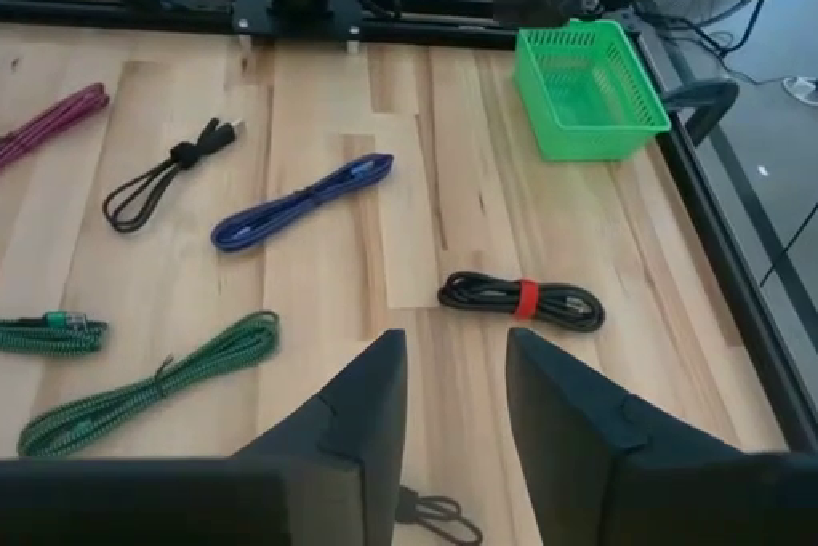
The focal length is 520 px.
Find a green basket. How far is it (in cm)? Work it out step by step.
Pixel: (596, 111)
Opposite edges: (528, 110), (642, 69)
Size in pixels = √((642 − 528)² + (110 − 69)²) = 121 px
Physical size ≈ 11.9 cm
Depth = focal length × physical size ÷ size in pixels = 520 × 11.9 ÷ 121 = 51.1 cm
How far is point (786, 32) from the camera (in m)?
2.241
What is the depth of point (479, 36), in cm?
56.0
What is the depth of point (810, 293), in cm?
153.5
